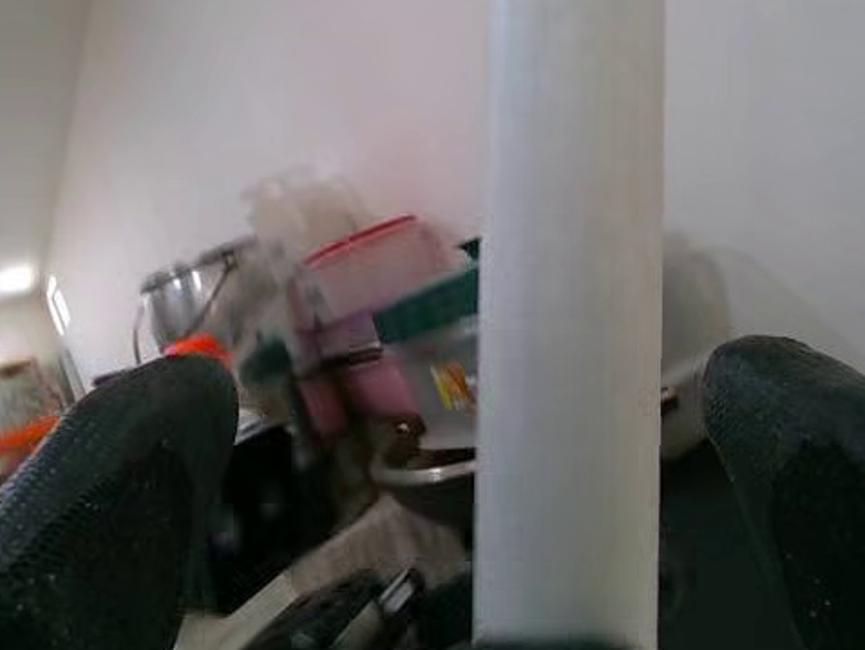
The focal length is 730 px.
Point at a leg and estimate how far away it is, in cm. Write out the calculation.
Position in the image: (570, 263)
Endpoints: (480, 271), (661, 274)
Size in the image = √((661 − 480)² + (274 − 271)²) = 181 px
True size ≈ 2.2 cm
Depth = focal length × true size / size in the image = 730 × 2.2 / 181 = 8.9 cm
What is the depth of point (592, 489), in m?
0.080
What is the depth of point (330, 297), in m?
0.905
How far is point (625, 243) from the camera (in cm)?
8.5
